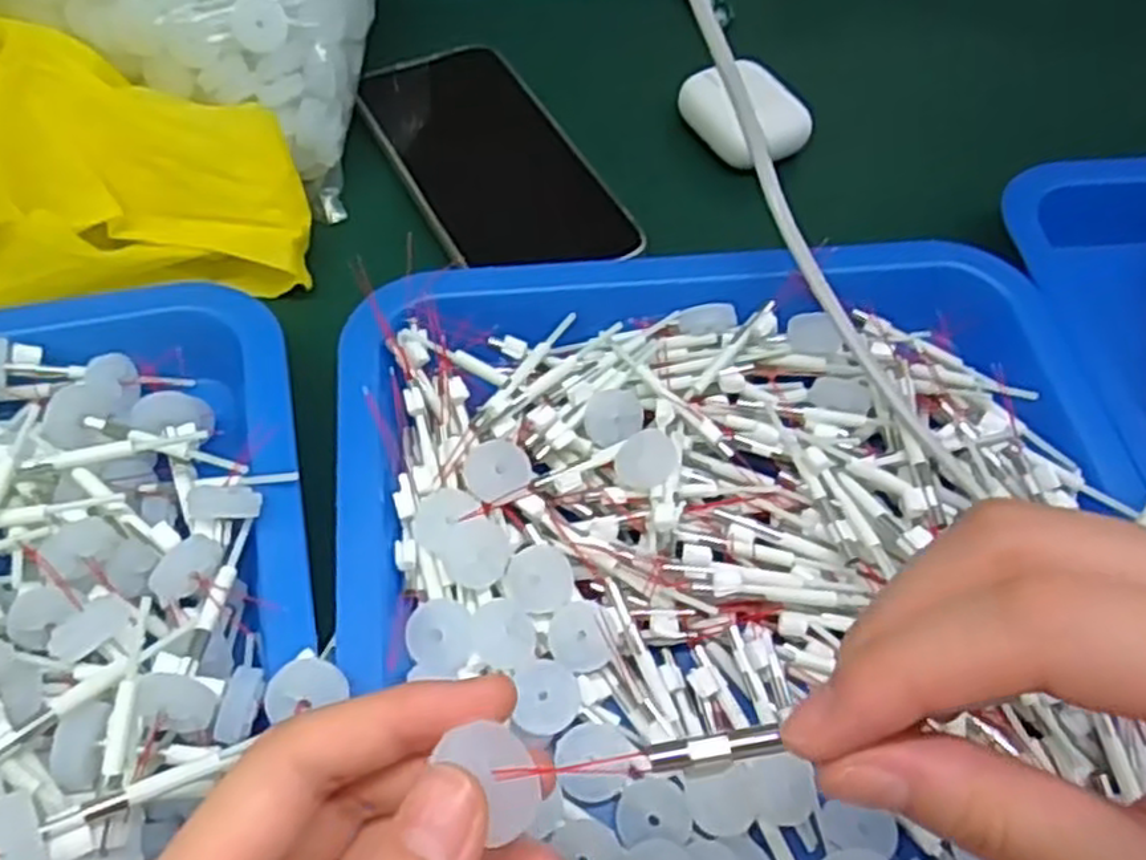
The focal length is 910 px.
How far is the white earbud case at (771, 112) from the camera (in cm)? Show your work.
Opposite edges: (700, 71), (788, 158)
Physical size ≈ 5.7 cm
Size in pixels = sqrt((788 - 700)^2 + (158 - 71)^2) = 124 px
Distance from the camera = focal length * physical size / size in pixels = 910 * 5.7 / 124 = 41.8 cm
